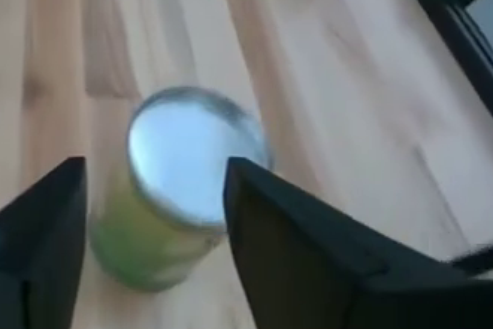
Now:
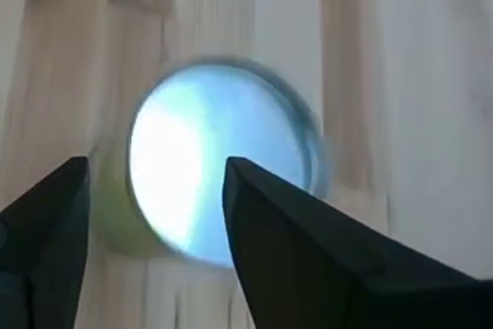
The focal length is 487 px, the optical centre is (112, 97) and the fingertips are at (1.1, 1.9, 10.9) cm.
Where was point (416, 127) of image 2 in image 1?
[348, 159]
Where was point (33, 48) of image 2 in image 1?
[32, 134]
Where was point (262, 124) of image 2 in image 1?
[226, 147]
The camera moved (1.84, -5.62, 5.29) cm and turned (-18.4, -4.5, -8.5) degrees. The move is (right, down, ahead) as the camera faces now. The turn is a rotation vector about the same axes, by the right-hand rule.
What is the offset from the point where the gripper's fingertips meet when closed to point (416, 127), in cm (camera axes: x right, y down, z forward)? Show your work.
In image 1: (348, 159)
Lens distortion: small
Without the rotation = (348, 159) rotated by (18.4, 4.5, 8.5) degrees = (397, 40)
Shift in y = 40 - 127 = -87 px
Pixels from centre = 40 - 97 = -57 px
Depth = (focal length * move down - pixels from centre * move ahead) / shift = (487 * (-5.62) - (-57) * 5.29) / (-87) = (-2736.94 - (-301.53)) / (-87) = -2435.41 / (-87) = 28.0 cm
Right of the camera = (x - centre x) * depth / focal length = (416 - 112) * 28.0 / 487 = 17.5 cm
Down from the camera = (y - centre y) * depth / focal length = (127 - 97) * 28.0 / 487 = 1.7 cm
Offset = (right, down, depth) - fingertips = (17.5, 1.7, 28.0) - (1.1, 1.9, 10.9) = (16.4, -0.2, 17.1) cm
Between the fingers? no
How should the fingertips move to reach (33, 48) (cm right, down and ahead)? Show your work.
In image 1: (32, 134)
Lens distortion: small
Without the rotation = (32, 134) rotated by (18.4, 4.5, 8.5) degrees = (76, -34)
Shift in y = -34 - 48 = -82 px
Pixels from centre = -34 - 97 = -131 px
Depth = (focal length * move down - pixels from centre * move ahead) / shift = (487 * (-5.62) - (-131) * 5.29) / (-82) = (-2736.94 - (-692.99)) / (-82) = -2043.95 / (-82) = 24.9 cm
Right of the camera = (x - centre x) * depth / focal length = (33 - 112) * 24.9 / 487 = -4.0 cm
Down from the camera = (y - centre y) * depth / focal length = (48 - 97) * 24.9 / 487 = -2.5 cm
Offset = (right, down, depth) - fingertips = (-4.0, -2.5, 24.9) - (1.1, 1.9, 10.9) = (-5.1, -4.4, 14.0) cm
Between the fingers? no
